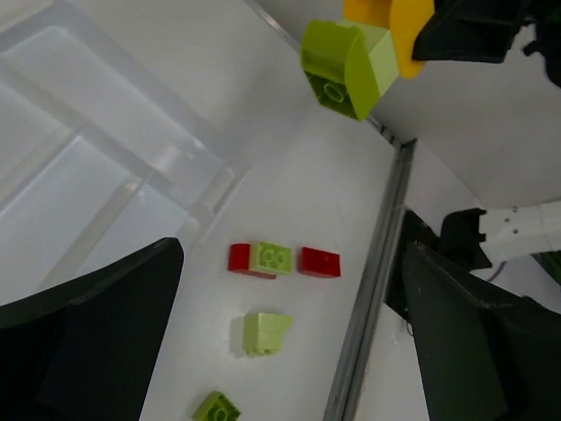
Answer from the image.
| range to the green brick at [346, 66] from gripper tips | 99 mm |
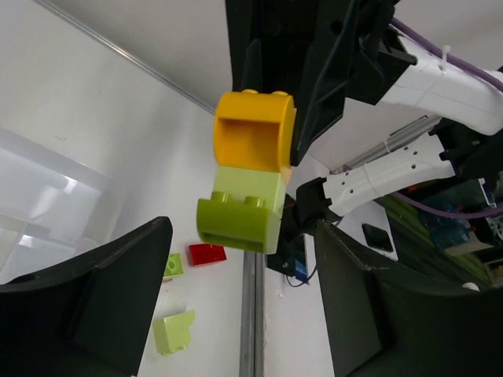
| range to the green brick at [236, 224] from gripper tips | 18 mm |
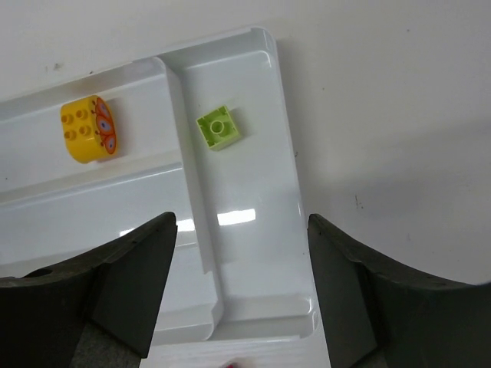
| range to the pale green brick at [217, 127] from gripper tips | 158 mm |
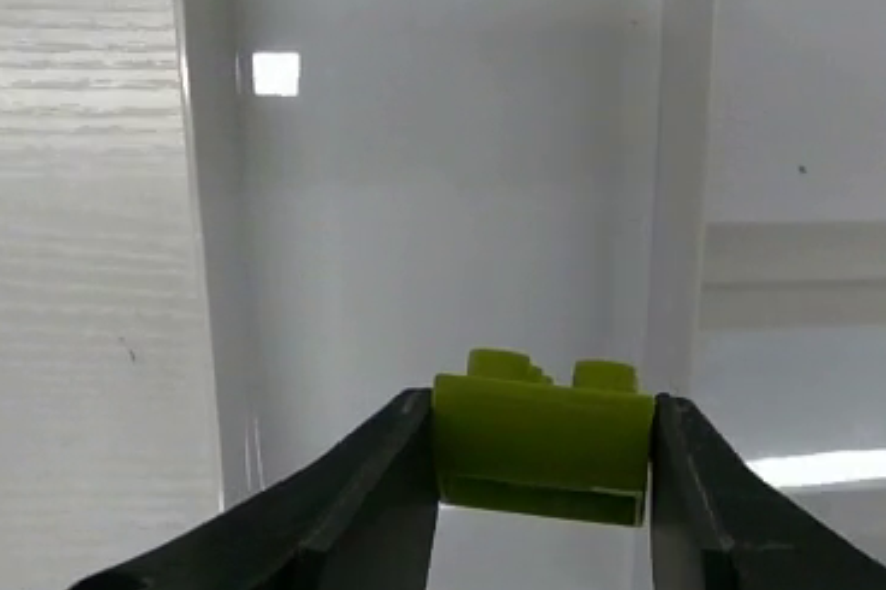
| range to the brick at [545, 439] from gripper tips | 11 mm |
